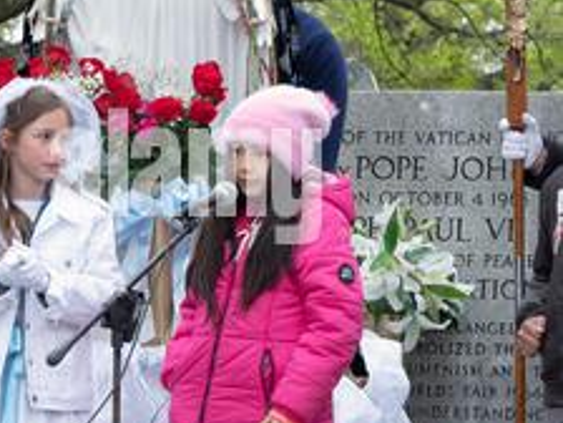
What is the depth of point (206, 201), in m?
7.562
